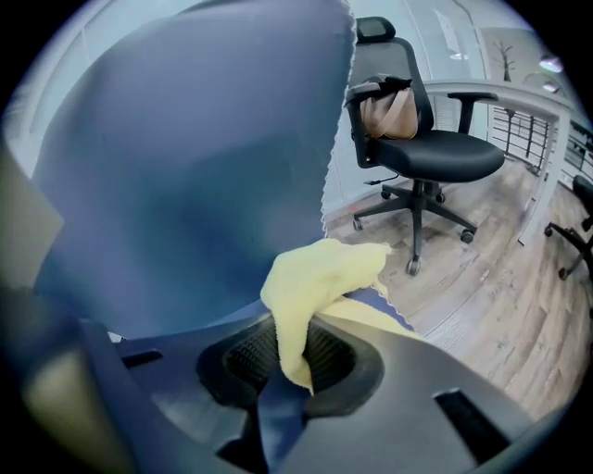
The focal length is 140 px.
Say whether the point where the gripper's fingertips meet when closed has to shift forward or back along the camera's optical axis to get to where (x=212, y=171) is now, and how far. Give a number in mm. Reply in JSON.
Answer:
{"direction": "back", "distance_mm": 37}

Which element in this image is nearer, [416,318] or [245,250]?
[245,250]

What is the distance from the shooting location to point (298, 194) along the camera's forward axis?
10.1cm

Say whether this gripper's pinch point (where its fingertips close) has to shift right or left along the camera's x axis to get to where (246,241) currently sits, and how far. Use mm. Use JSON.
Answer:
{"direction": "left", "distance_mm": 31}

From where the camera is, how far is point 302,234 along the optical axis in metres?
0.121

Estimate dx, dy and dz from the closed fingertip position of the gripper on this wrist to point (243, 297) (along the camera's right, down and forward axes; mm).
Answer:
(-49, 6, 28)

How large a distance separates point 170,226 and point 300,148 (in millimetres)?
103

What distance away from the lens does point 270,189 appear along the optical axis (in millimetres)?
90

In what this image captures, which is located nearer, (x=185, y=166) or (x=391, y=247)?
(x=185, y=166)

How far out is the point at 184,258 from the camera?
0.300ft

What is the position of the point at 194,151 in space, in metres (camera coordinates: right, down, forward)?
(-0.058, -0.051, 0.060)

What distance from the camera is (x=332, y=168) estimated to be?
0.791m

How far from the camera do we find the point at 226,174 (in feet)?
0.243

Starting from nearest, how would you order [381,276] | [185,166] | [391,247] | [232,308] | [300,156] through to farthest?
[185,166], [300,156], [232,308], [381,276], [391,247]

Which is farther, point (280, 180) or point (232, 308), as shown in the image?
point (232, 308)

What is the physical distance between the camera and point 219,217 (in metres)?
0.087

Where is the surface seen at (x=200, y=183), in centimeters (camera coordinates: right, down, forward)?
(-5.8, -3.5, 7.1)

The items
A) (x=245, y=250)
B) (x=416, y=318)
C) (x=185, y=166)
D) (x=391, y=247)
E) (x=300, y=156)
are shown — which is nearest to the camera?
(x=185, y=166)

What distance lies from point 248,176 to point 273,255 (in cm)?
6.8

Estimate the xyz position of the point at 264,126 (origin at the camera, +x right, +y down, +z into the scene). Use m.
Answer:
(-0.019, -0.068, 0.067)

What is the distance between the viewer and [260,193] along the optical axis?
0.089 meters

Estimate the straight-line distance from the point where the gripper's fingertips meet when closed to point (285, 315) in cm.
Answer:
1.5

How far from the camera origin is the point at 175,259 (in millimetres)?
89

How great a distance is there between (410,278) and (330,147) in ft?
2.004

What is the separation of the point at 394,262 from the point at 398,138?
51.4cm

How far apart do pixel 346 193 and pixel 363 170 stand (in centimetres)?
19.7

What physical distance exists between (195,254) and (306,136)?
0.115m
